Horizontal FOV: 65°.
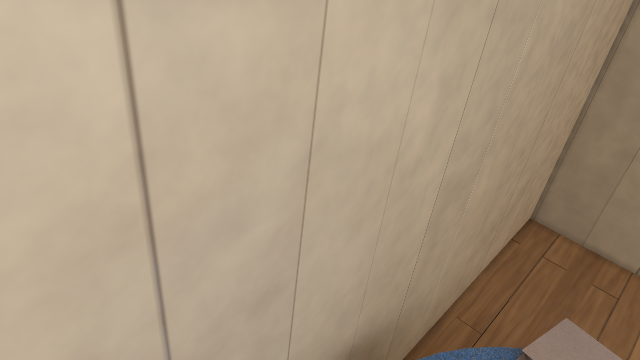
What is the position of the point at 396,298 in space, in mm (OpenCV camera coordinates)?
(236, 366, 1544)

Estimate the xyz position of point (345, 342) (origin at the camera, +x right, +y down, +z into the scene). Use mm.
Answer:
(70, 444, 1365)

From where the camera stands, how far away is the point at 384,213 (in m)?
1.13

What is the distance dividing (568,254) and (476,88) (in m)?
1.86

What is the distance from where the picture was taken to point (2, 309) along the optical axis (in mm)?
487

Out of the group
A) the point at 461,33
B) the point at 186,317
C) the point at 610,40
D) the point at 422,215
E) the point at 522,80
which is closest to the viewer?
the point at 186,317

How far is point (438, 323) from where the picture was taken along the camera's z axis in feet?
7.29

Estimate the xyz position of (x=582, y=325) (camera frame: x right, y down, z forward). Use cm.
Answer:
(120.6, 66.9, 229.7)

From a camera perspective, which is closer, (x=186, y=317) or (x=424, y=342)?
(x=186, y=317)

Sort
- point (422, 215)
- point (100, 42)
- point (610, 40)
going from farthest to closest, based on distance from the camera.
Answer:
point (610, 40)
point (422, 215)
point (100, 42)

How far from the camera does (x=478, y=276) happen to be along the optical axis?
247.7 centimetres

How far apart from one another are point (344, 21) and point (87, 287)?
0.46m

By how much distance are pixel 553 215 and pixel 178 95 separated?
8.847ft

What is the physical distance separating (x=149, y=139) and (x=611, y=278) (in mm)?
2692

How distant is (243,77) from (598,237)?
263.6 cm

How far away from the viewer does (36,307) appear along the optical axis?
517 mm

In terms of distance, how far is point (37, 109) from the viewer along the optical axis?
42.0 centimetres

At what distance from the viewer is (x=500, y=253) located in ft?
8.61

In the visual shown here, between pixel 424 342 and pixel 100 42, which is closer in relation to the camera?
pixel 100 42

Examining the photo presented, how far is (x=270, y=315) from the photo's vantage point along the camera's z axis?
93.8cm

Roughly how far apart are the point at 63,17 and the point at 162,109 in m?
0.14

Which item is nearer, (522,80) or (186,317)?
(186,317)

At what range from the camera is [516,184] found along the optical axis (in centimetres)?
211.9
